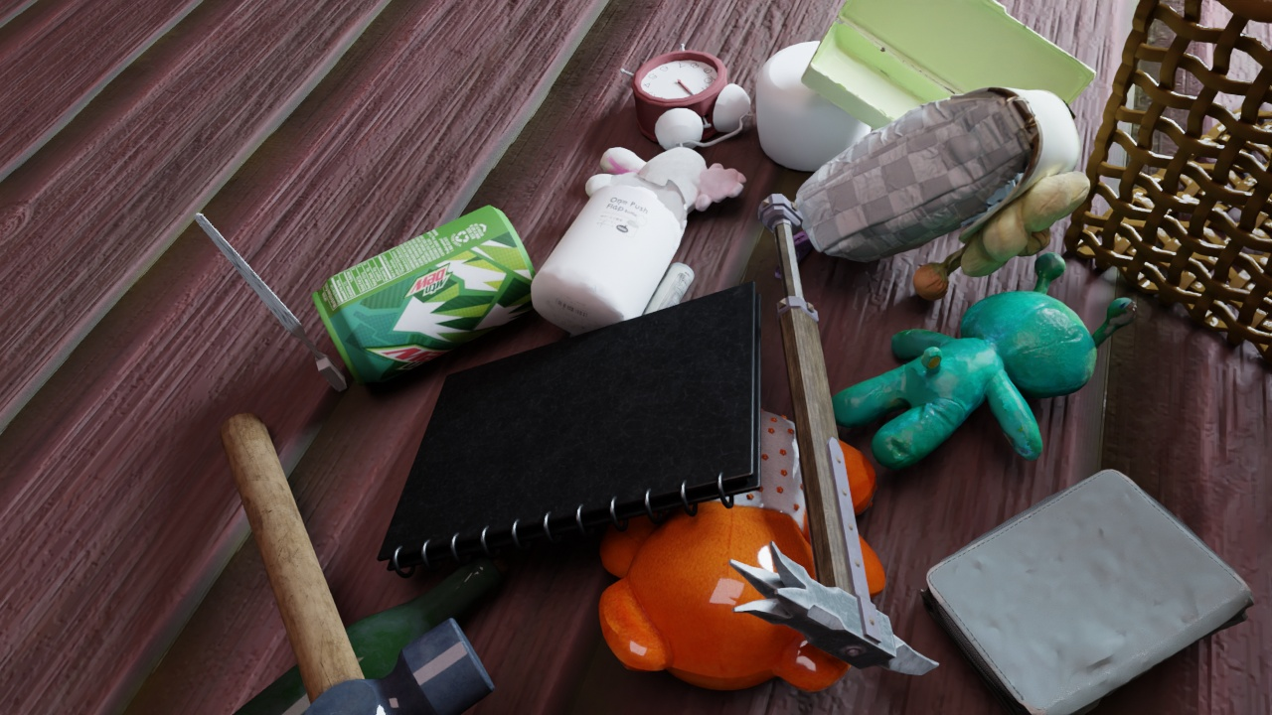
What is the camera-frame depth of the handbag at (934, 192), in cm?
61.1
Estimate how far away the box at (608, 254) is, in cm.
65.9
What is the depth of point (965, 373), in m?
0.52
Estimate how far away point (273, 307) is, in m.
0.59
